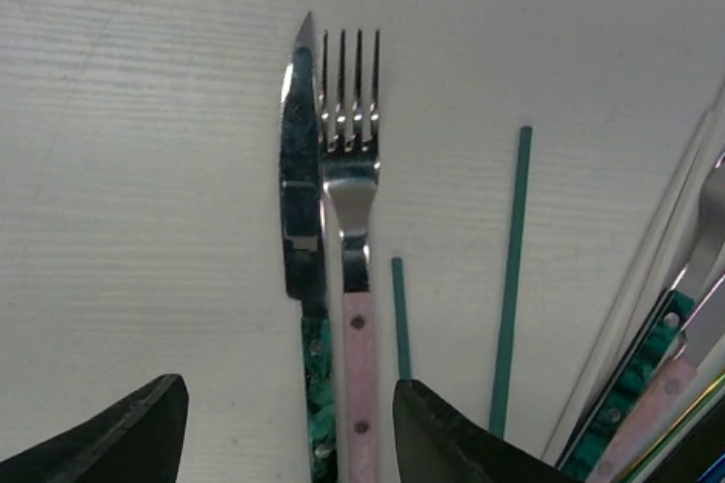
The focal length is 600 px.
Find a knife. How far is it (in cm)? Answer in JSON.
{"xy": [302, 213], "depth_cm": 24.8}
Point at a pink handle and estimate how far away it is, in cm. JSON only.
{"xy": [359, 308], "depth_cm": 25.1}
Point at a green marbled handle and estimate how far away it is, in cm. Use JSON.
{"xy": [319, 351], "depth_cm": 25.6}
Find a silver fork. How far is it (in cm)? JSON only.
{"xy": [350, 162], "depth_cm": 24.6}
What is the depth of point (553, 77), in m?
0.24
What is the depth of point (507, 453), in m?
0.10
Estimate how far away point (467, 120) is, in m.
0.25
